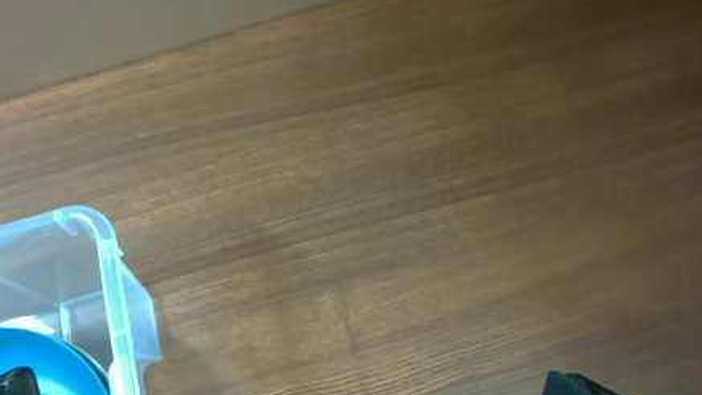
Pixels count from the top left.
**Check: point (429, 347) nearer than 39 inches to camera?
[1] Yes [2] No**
[1]

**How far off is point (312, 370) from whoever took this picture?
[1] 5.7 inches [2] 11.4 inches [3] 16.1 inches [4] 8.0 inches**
[3]

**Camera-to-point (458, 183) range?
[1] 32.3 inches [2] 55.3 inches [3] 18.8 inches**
[3]

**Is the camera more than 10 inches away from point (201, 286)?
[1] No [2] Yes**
[2]

